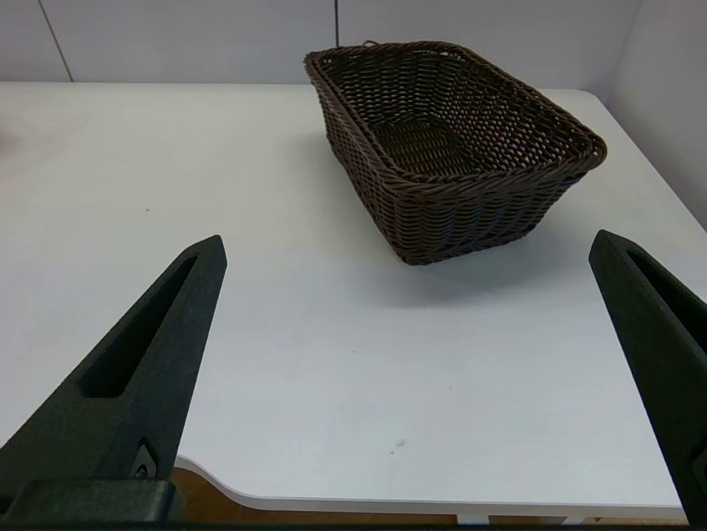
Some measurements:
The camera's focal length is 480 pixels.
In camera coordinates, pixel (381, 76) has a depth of 556 mm.
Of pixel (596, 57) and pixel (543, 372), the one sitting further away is pixel (596, 57).
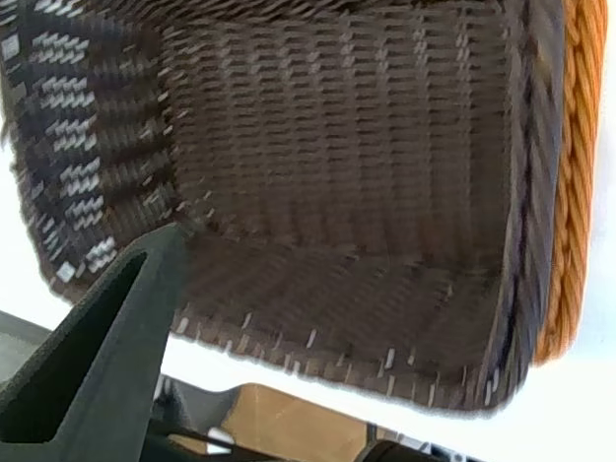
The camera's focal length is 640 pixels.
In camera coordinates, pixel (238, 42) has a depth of 395 mm.
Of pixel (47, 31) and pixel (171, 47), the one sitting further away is pixel (171, 47).
